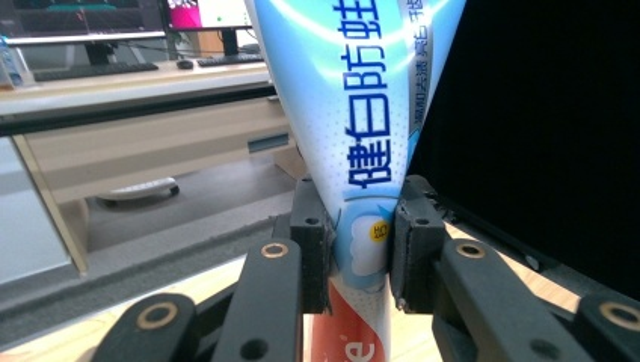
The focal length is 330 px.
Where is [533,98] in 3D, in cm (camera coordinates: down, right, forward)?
(-19.6, 51.7, 78.0)

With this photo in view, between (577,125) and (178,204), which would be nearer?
(577,125)

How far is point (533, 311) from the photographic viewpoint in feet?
0.174

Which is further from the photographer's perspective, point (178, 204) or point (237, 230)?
point (178, 204)

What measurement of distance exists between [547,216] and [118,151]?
1449 mm

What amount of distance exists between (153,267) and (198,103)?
78.9cm

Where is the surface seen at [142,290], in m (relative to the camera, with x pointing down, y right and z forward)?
(0.443, -0.707, 1.305)

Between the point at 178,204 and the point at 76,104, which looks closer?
the point at 76,104

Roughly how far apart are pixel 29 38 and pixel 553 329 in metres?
1.910

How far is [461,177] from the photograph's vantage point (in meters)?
1.035

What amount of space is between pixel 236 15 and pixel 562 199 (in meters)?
1.585

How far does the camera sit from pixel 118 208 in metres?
1.784

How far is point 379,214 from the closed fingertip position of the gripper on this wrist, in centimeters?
2.6

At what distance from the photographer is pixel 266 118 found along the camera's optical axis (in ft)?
5.113

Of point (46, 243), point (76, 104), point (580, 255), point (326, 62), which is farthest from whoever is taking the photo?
point (46, 243)

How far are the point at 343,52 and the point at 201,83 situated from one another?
1.278m

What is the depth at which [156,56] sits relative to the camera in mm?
1661

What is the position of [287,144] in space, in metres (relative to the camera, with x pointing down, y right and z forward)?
(-0.186, -0.159, 1.680)

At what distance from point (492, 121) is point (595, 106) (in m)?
0.235

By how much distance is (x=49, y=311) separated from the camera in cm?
121.0

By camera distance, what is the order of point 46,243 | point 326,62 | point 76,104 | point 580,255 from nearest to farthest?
point 326,62 < point 580,255 < point 76,104 < point 46,243

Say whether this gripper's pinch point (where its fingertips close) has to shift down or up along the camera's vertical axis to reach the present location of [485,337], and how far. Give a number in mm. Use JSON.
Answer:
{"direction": "down", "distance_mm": 18}

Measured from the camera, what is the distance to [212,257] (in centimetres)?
147.9

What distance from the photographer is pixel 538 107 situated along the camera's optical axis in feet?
2.547

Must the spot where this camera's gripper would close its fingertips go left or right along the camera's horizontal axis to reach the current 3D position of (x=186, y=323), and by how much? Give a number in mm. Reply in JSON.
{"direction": "left", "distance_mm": 33}

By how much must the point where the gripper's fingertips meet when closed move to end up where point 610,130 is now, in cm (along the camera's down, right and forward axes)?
(-11.0, 59.5, 56.0)

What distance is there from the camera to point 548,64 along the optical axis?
734 millimetres
